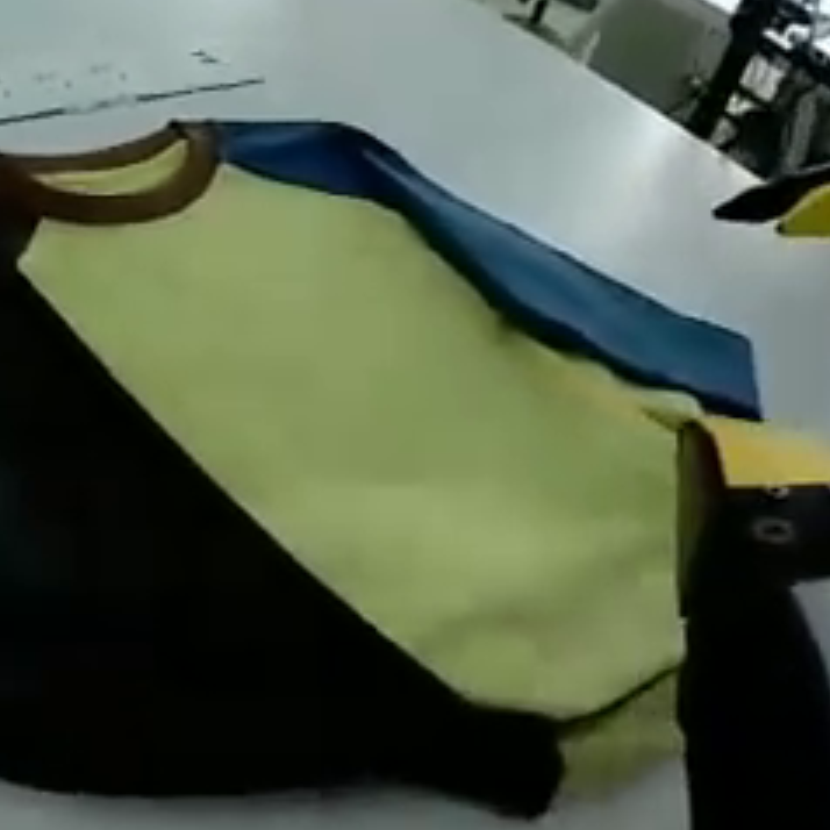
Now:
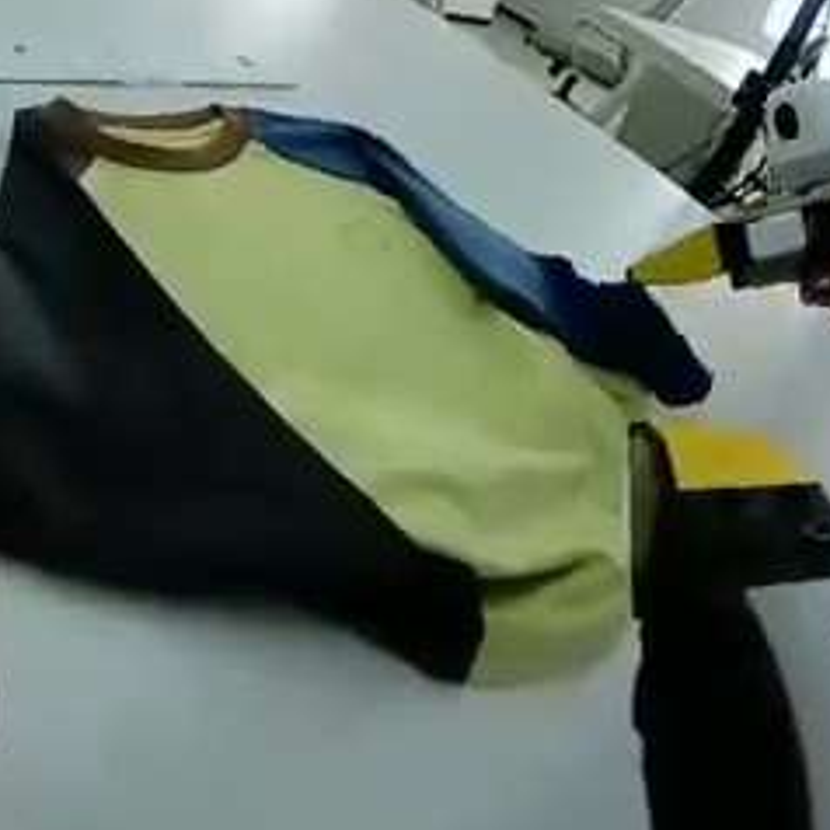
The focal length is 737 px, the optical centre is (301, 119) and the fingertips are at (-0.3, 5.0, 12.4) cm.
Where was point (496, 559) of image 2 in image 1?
[571, 697]
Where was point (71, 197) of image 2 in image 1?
[13, 287]
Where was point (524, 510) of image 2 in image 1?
[590, 613]
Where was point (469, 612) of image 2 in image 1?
[544, 751]
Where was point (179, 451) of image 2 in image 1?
[168, 612]
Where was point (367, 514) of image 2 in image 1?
[410, 673]
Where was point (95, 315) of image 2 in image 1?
[51, 432]
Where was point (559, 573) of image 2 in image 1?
[634, 695]
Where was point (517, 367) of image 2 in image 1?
[557, 404]
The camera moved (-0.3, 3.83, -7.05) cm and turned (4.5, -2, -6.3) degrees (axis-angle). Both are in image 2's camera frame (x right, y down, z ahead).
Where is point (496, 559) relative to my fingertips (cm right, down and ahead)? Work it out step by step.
In image 1: (571, 697)
Lens distortion: too large to triangulate
Depth ≈ 21.1 cm
Right of the camera ≈ 6.6 cm
Down from the camera ≈ 14.9 cm
From the fingertips = (right, down, depth) - fingertips = (6.6, 14.9, 21.1) - (-0.3, 5.0, 12.4) = (6.9, 9.9, 8.7) cm
Between the fingers? no
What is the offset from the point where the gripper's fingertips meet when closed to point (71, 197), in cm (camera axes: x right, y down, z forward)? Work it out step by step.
In image 1: (13, 287)
Lens distortion: significant, but it mostly cancels in the depth
Corrected for the turn = (13, 287) rotated by (-4.5, 2, 6.3) degrees = (17, 315)
Disparity in y = 315 - 197 = 118 px
Pixels from centre = 315 - 119 = 196 px
Depth = (focal length × move down - pixels from centre × move ahead) / disparity = (737 × 3.83 - 196 × (-7.05)) / 118 = (2822.71 - (-1381.8)) / 118 = 4204.51 / 118 = 35.6 cm
Right of the camera ≈ -11.5 cm
Down from the camera ≈ 3.9 cm
From the fingertips = (right, down, depth) - fingertips = (-11.5, 3.9, 35.6) - (-0.3, 5.0, 12.4) = (-11.2, -1.1, 23.2) cm
Between the fingers? no
